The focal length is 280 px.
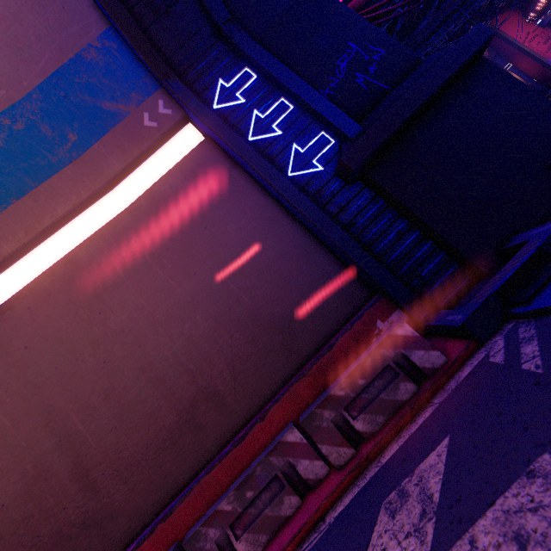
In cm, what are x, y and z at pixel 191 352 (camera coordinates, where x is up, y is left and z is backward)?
(-186, 203, -666)

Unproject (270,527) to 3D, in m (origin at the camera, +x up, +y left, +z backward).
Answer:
(-3.93, 0.07, -4.30)

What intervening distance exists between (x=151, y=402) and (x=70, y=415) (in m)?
1.84

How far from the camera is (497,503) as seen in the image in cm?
228

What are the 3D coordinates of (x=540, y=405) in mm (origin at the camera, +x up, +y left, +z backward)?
(-1259, -2573, -2678)

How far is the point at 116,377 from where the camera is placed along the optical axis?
6.53 meters

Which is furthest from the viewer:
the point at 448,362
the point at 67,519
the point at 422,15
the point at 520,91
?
the point at 422,15

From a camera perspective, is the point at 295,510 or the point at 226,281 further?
the point at 226,281

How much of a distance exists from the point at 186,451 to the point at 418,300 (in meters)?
6.05

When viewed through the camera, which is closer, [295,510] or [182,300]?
[295,510]

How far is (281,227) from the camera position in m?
7.20

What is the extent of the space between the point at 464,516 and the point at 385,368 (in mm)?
2264

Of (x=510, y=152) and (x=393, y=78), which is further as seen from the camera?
(x=393, y=78)

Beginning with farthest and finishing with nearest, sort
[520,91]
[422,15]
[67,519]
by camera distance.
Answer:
[422,15], [520,91], [67,519]

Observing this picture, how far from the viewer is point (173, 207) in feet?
24.8

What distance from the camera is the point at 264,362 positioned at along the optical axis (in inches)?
259

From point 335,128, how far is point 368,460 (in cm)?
682

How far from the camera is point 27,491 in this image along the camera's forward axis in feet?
19.1

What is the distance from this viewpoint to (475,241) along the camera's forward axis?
18.8 feet

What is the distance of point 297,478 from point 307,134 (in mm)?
7312

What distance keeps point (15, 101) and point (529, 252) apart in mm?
10976

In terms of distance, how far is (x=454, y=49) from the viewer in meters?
6.12

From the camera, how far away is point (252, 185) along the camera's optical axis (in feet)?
24.6
